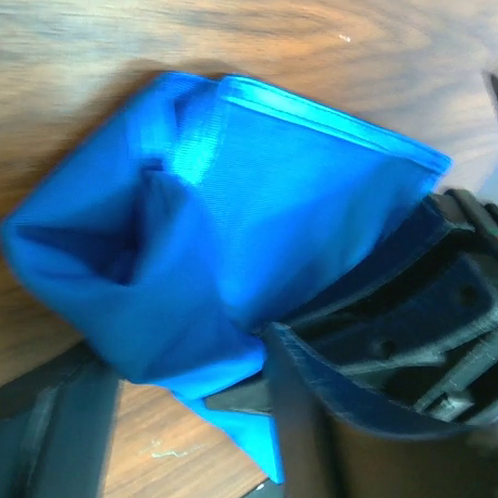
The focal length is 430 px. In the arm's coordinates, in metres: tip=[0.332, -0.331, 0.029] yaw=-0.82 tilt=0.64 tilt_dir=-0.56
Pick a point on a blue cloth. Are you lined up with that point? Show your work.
Blue cloth: at (227, 196)
Going straight down, the gripper lands at: (167, 300)
Offset right in the picture ≈ 0.024 m
Offset up in the picture ≈ 0.038 m
Picture right, in the arm's axes = (cos(yaw), sin(yaw)) = (cos(-0.82), sin(-0.82)) = (0.682, -0.731)
Picture up, in the arm's axes = (-sin(yaw), cos(yaw)) = (0.731, 0.682)
Move = offset right × picture right + offset up × picture up = 0.024 × (0.682, -0.731) + 0.038 × (0.731, 0.682) = (0.044, 0.008) m
New position = tip + move = (0.332, -0.331) + (0.044, 0.008) = (0.376, -0.323) m
Distance to move = √(0.044² + 0.008²) = 0.045 m
Lined up (within 0.02 m)? 0.045 ≥ 0.02, so no
